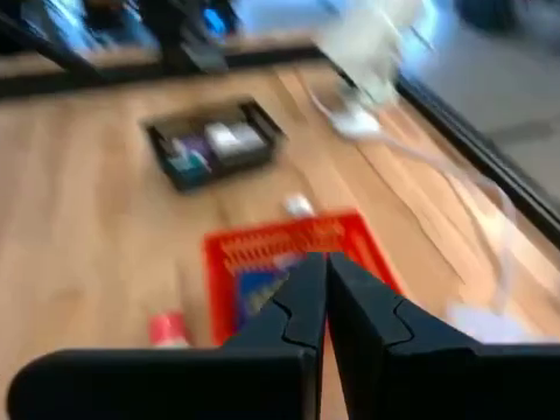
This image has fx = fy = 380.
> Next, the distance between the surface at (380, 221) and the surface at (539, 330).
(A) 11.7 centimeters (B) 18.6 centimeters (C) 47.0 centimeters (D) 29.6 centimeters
B
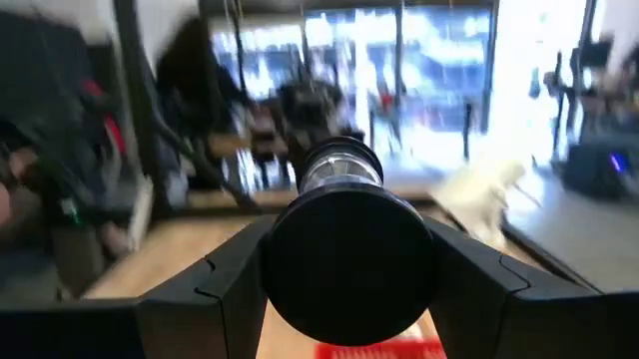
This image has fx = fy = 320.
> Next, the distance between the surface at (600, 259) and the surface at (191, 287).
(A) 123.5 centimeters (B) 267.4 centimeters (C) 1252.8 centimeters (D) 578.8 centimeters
B
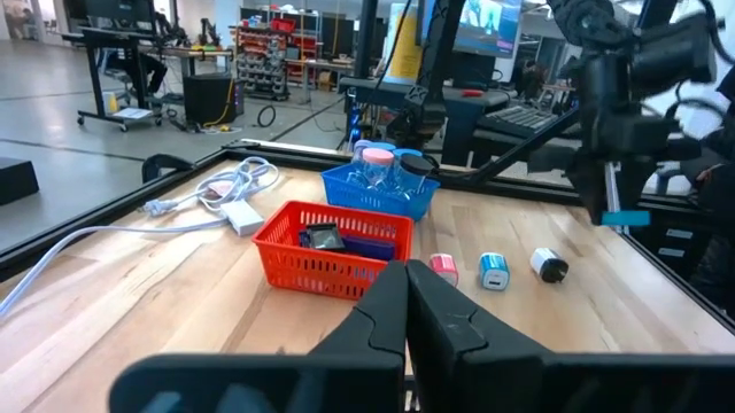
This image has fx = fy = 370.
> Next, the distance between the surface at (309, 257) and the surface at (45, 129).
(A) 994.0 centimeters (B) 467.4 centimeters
B
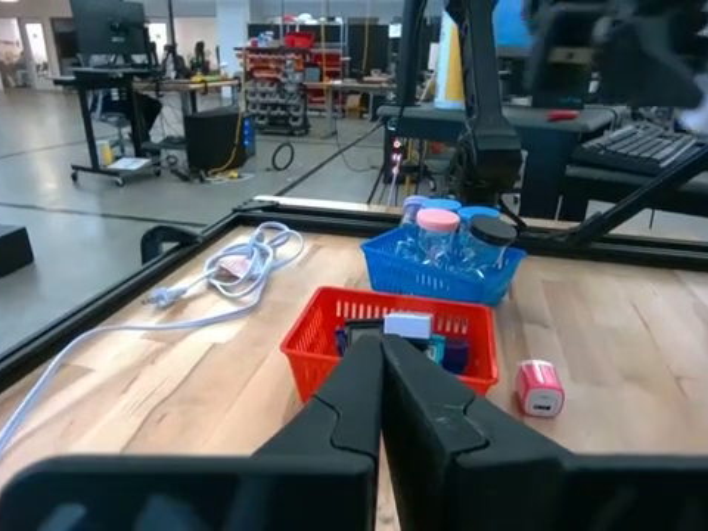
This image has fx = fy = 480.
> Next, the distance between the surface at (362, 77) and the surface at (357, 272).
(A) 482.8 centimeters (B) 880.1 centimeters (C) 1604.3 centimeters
A
